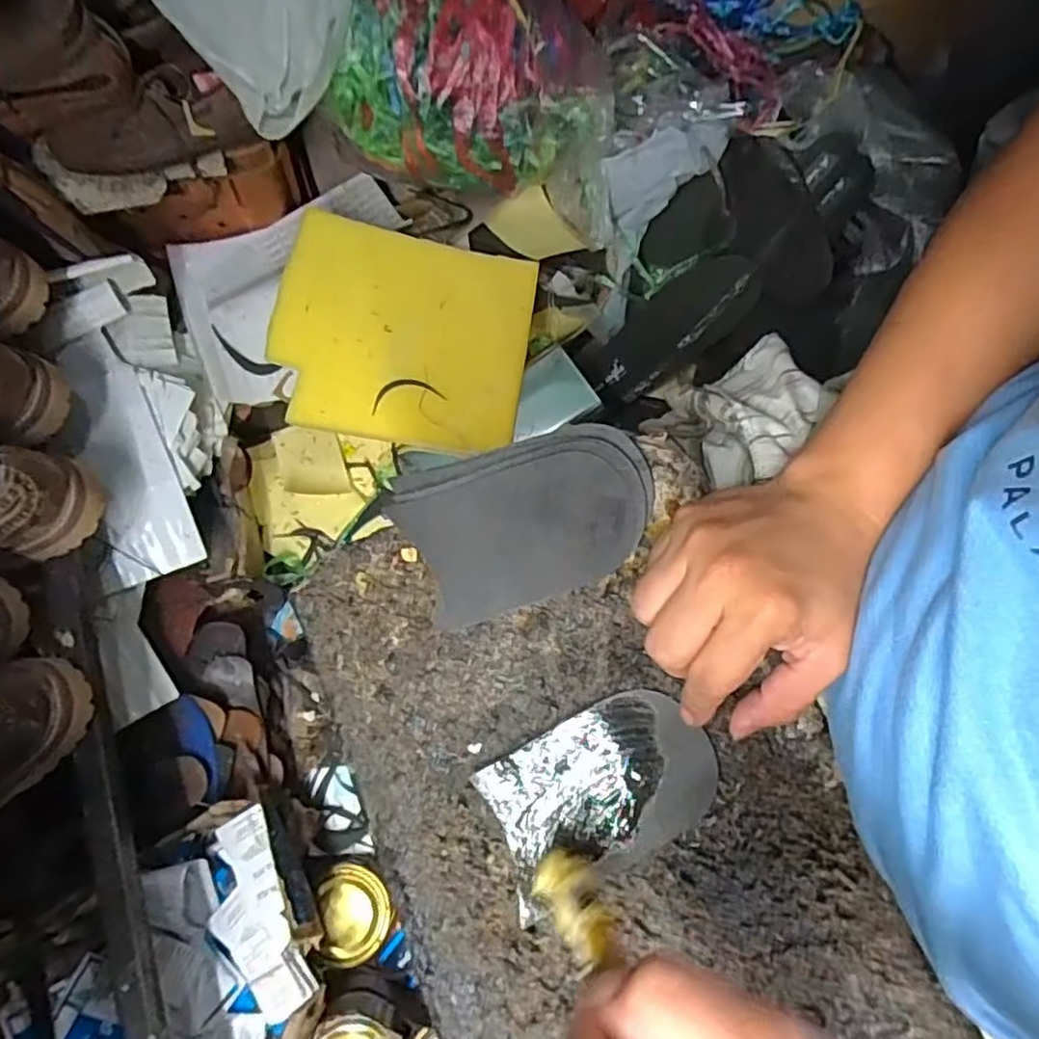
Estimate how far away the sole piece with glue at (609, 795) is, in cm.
34.7
